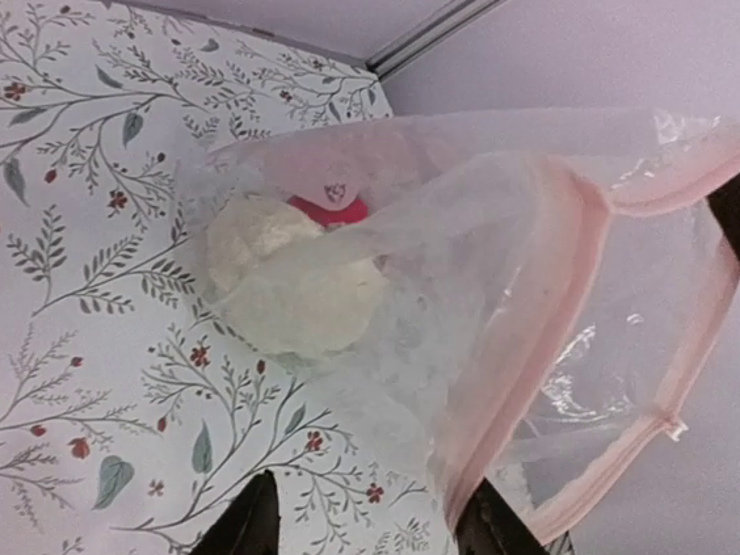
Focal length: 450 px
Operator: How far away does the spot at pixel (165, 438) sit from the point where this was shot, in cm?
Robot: 23.0 centimeters
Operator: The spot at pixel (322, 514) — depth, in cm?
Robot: 29.1 centimeters
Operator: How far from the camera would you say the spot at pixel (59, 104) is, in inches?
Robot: 9.1 inches
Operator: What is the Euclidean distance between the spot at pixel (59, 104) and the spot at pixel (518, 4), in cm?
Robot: 53.9 centimeters
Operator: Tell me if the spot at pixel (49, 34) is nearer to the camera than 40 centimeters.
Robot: yes
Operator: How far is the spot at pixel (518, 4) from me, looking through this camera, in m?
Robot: 0.493 meters
